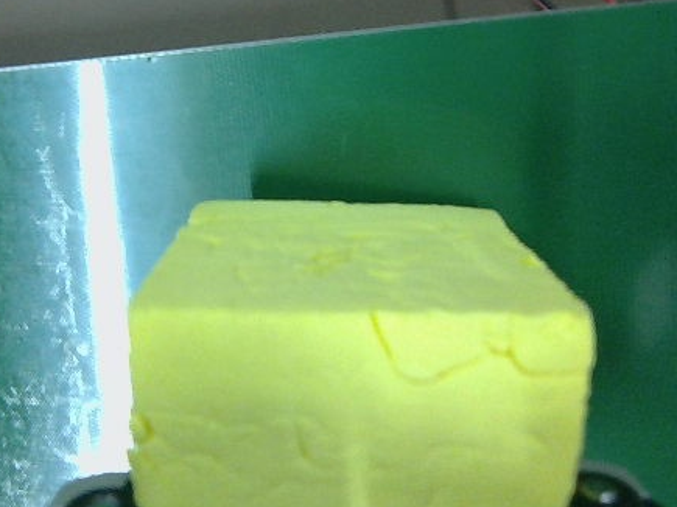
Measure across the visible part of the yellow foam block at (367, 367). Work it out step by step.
Physical span ~ 6.5 cm
Opposite edges: (131, 367), (590, 367)
Span in pixels = 590 - 131 = 459 px
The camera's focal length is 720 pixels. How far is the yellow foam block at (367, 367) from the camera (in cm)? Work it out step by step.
Depth = focal length * physical span / span in pixels = 720 * 6.5 / 459 = 10.2 cm
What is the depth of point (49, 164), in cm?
17.5
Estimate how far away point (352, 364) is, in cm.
9.9
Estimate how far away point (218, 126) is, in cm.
16.4
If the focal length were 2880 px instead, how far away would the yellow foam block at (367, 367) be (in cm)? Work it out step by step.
Depth = focal length * physical span / span in pixels = 2880 * 6.5 / 459 = 40.8 cm
